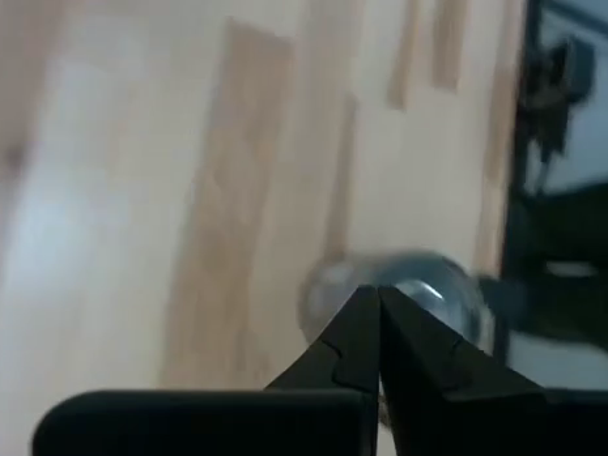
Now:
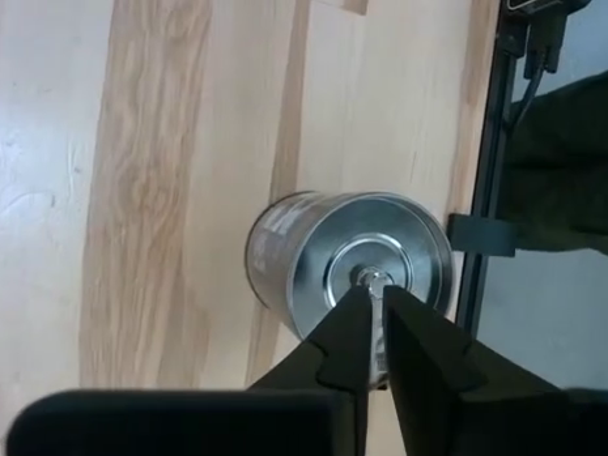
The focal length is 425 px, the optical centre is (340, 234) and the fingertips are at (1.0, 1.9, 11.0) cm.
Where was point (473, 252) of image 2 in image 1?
[500, 316]
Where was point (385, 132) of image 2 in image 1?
[419, 202]
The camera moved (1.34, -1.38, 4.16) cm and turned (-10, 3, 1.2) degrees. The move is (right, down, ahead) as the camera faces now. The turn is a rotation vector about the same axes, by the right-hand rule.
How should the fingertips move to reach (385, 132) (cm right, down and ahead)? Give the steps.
In image 1: (419, 202)
Lens distortion: small
With the camera's turn undone = (419, 202) rotated by (10, -3, -1.2) degrees = (397, 125)
Disparity in x = 397 - 385 = 12 px
Pixels from centre = 397 - 340 = 57 px
Depth = (focal length × move right - pixels from centre × move ahead) / disparity = (425 × 1.34 - 57 × 4.16) / 12 = (569.5 - 237.12) / 12 = 332.38 / 12 = 27.7 cm
Right of the camera = (x - centre x) × depth / focal length = (385 - 340) × 27.7 / 425 = 2.9 cm
Down from the camera = (y - centre y) × depth / focal length = (132 - 234) × 27.7 / 425 = -6.6 cm
From the fingertips = (right, down, depth) - fingertips = (2.9, -6.6, 27.7) - (1.0, 1.9, 11.0) = (1.9, -8.5, 16.7) cm
Between the fingers? no
